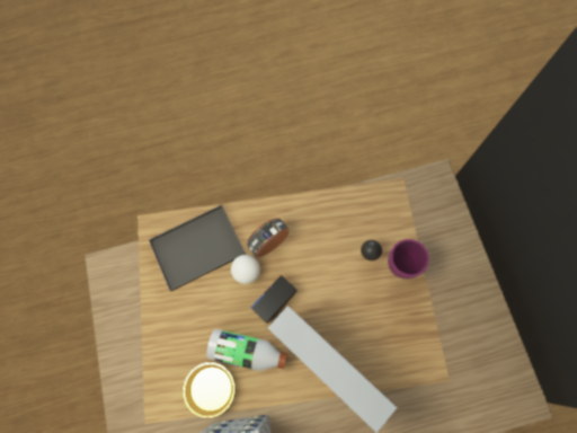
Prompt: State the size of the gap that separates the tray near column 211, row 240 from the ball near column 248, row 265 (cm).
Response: 0.8

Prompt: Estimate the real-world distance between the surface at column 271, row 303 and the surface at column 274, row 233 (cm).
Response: 13.4

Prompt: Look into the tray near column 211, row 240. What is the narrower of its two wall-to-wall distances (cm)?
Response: 11.3

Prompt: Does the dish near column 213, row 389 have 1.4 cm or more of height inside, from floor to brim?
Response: yes

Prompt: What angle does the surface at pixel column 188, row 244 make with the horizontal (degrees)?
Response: 0

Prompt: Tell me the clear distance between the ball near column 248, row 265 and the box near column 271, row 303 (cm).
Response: 3.1

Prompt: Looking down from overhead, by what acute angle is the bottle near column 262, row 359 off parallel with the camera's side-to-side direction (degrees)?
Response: 13

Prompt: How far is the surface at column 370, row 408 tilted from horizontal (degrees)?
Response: 0

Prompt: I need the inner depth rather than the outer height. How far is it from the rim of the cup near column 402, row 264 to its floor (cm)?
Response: 6.5

